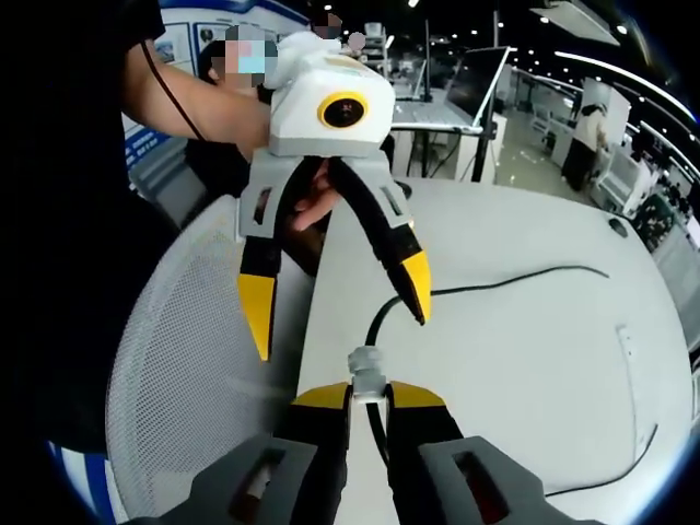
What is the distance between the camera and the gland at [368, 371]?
Depth: 11.7 centimeters.
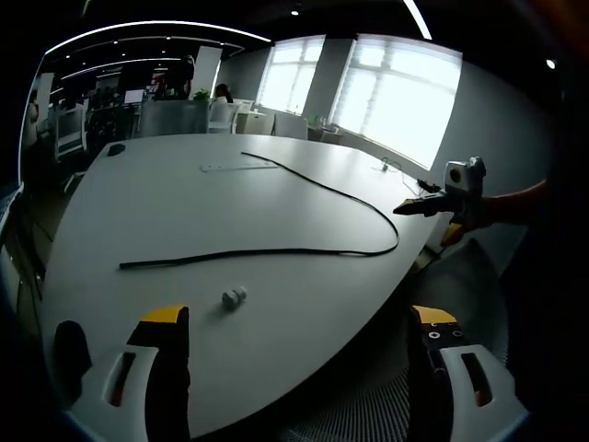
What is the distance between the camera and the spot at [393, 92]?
Depth: 203.2 centimeters.
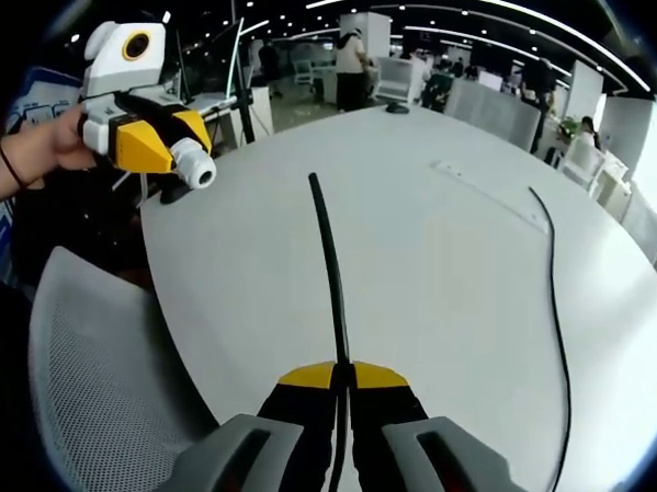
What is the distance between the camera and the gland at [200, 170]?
Depth: 10.1 centimeters.
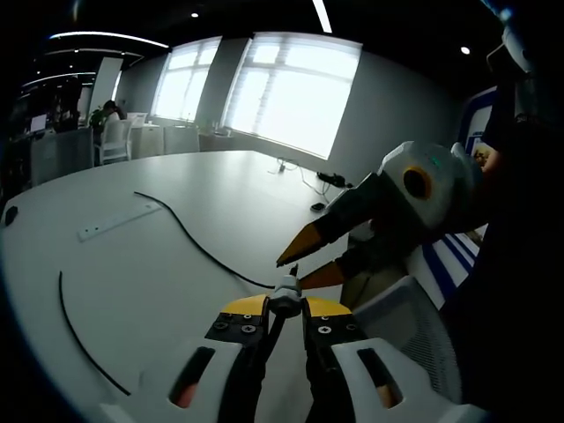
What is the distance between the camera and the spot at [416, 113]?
Depth: 161.4 centimeters.
